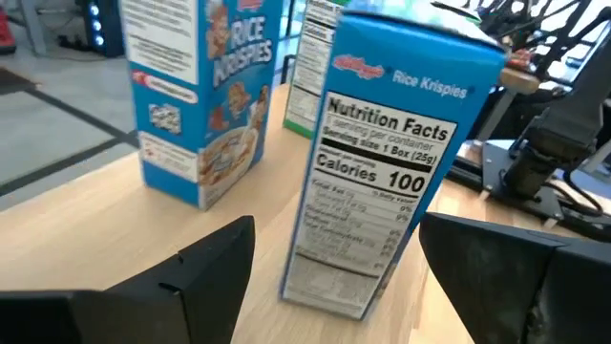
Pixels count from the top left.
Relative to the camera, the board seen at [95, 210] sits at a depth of 15.8 cm.
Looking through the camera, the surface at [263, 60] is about 17.1 cm away.
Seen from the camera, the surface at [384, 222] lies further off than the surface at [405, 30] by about 3.0 cm.
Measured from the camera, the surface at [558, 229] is 49.8 cm away.
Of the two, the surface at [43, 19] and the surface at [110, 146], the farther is the surface at [43, 19].
